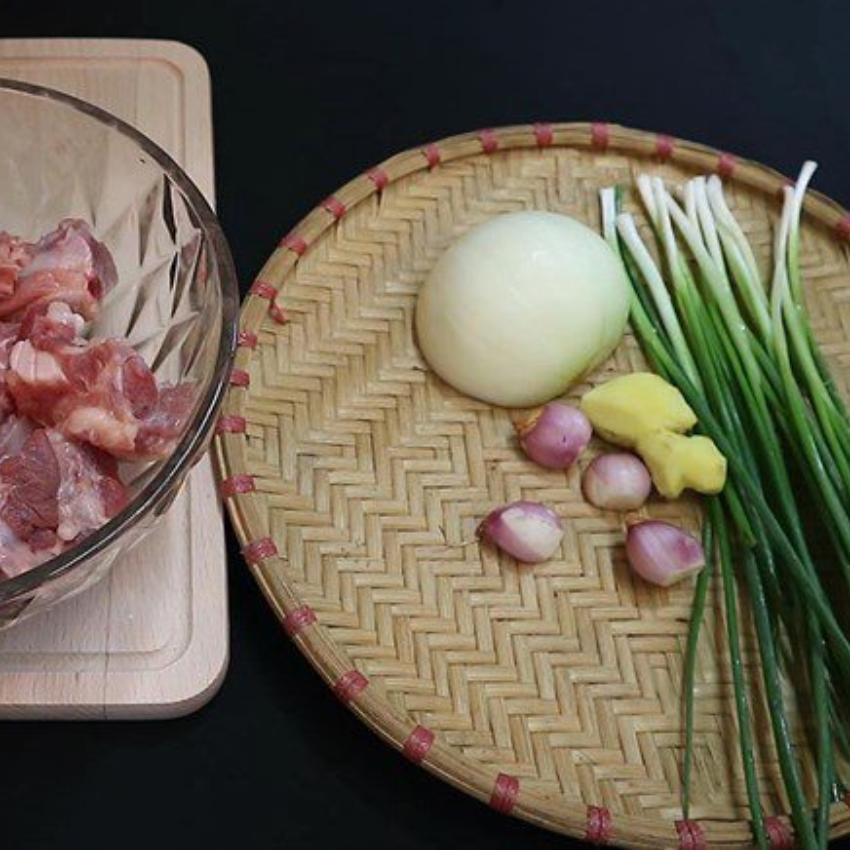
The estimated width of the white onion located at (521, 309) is nine centimetres.
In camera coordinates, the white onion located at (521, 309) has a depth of sixty-nine centimetres.
